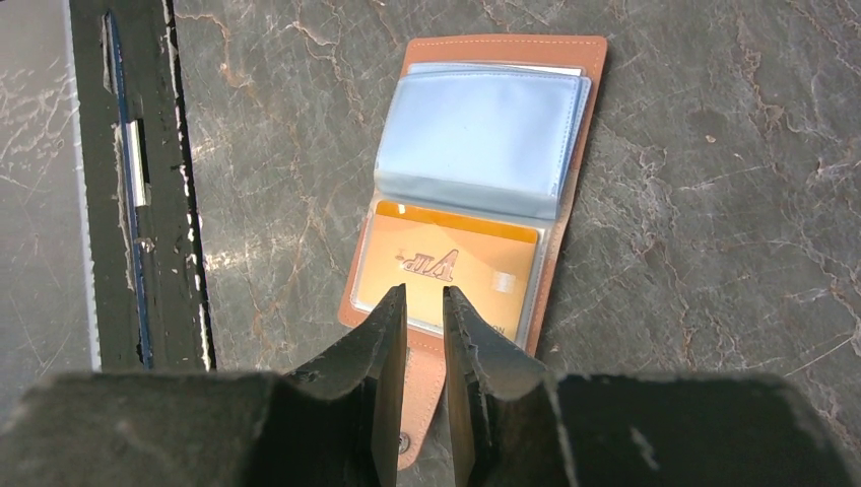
<question>From the camera's view, to catch the brown wallet before it topples sideways into the gold card seen at <435, 249>, put the support on its right or left side?</question>
<answer>left</answer>
<question>Would nudging the brown wallet a little to the right in the camera's view make the gap between the brown wallet and the gripper larger or smaller?</question>
<answer>larger</answer>
<question>Viewing this photo on a small screen that starts at the top and scrolls down, which of the brown wallet or the gold card seen at <435, 249> comes into view last?</question>
<answer>the gold card</answer>
